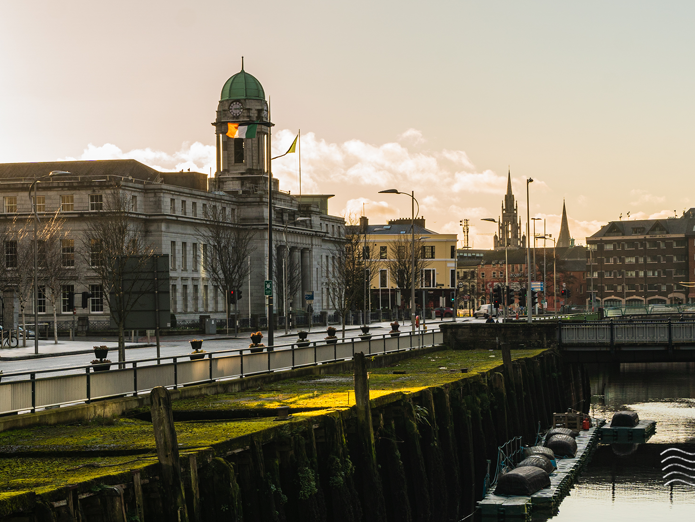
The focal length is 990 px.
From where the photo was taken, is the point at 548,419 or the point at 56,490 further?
the point at 548,419

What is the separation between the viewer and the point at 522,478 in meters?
29.0

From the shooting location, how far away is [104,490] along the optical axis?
13.3 meters

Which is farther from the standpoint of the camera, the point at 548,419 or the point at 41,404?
the point at 548,419

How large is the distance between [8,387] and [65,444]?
2716mm

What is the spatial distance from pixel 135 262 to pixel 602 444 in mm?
24569

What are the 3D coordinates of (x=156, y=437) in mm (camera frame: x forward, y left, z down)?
(14287, 2725, 2524)

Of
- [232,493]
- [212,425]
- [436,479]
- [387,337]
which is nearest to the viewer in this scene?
[232,493]

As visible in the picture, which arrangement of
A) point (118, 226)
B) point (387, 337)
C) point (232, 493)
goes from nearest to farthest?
point (232, 493)
point (387, 337)
point (118, 226)

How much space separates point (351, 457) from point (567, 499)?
1186 cm

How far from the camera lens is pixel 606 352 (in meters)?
50.3

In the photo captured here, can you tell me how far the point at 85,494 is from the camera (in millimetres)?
13156

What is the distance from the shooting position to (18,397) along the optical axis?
19690 millimetres

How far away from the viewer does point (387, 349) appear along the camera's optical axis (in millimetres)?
42310

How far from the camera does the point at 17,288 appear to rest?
233 feet

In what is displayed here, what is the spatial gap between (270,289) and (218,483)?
33.4 m

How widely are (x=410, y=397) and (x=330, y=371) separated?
7.99m

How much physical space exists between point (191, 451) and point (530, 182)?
5376 cm

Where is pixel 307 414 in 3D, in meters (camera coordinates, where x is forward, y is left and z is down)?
(21.44, 0.87, 3.31)

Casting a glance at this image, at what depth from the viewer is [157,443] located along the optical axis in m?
14.4

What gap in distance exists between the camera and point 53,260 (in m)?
77.6

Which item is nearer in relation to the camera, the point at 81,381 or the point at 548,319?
the point at 81,381

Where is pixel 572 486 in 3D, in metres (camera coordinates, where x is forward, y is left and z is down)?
(32.83, -7.52, 7.55)
